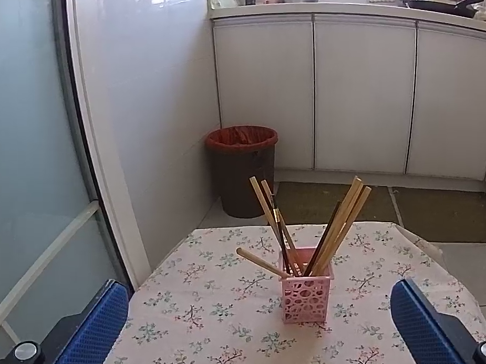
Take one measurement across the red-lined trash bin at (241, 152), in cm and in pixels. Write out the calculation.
Actual size ≈ 36.5 cm
Opposite edges: (241, 125), (241, 217)
Apparent size = 217 − 125 = 92 px
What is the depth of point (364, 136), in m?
1.251
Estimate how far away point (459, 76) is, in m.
1.037
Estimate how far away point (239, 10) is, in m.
1.085
